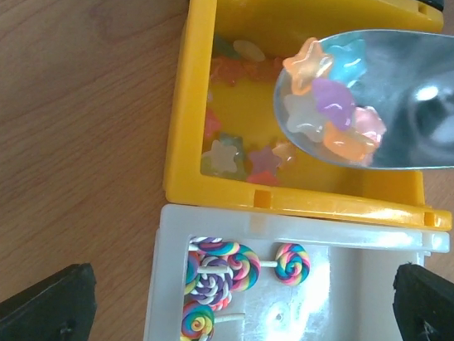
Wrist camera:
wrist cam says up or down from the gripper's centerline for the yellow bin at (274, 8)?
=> up
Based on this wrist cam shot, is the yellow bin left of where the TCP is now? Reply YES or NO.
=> NO
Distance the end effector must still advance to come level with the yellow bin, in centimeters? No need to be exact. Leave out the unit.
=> 12
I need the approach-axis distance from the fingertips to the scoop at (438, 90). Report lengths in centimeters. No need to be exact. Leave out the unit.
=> 8
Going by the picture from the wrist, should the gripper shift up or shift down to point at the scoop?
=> up
